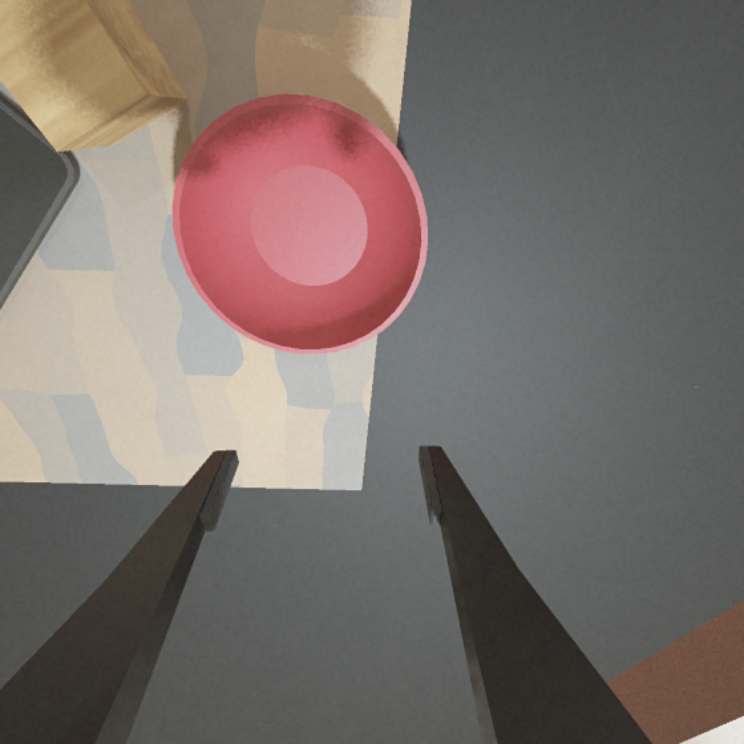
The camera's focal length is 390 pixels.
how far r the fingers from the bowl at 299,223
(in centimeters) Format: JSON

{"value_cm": 14.2}

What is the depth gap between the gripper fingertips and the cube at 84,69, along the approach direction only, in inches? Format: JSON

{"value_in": 3.7}

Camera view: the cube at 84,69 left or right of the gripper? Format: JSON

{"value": "left"}

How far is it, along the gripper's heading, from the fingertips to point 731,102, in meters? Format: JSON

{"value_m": 0.143}

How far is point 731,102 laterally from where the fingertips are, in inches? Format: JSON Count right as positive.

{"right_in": 7.4}

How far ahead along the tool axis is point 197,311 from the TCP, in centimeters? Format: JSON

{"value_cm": 14.0}

